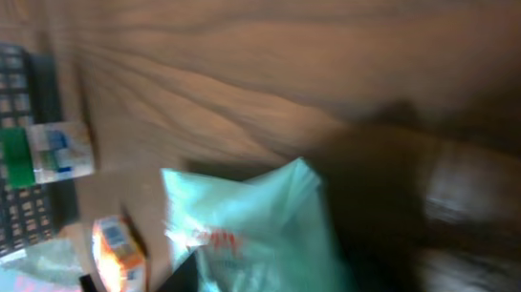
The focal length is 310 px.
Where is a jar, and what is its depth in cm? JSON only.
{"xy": [47, 150], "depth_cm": 32.4}
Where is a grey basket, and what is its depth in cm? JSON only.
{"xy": [9, 213], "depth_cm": 50.7}
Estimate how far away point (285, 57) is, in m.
0.10
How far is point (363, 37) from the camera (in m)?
0.08
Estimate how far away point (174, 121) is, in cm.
17.5
